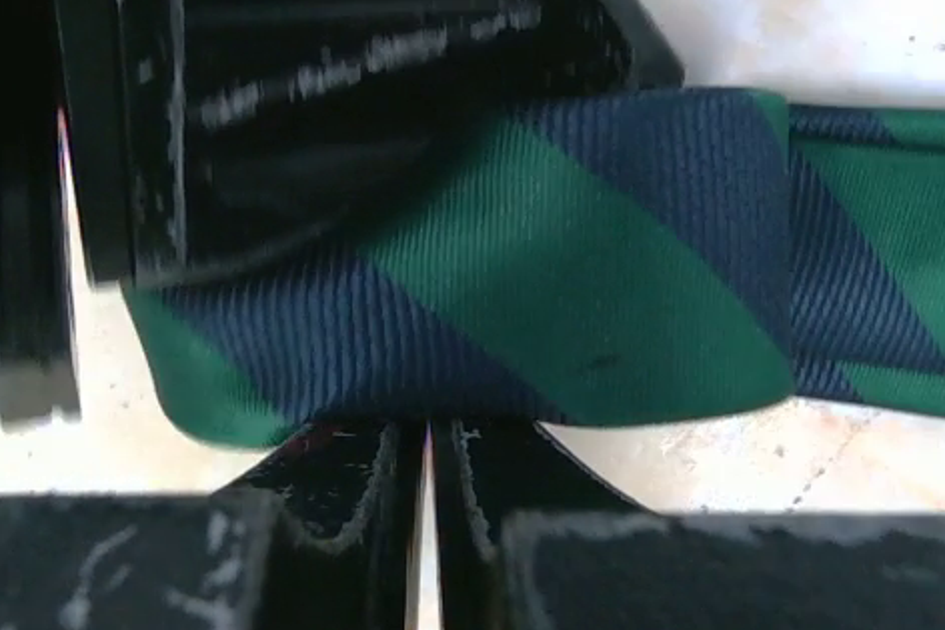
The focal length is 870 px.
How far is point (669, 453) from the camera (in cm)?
14.9
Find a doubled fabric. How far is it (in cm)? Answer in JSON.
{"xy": [667, 257], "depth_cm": 10.6}
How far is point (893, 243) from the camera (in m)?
0.133
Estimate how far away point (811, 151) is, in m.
0.135
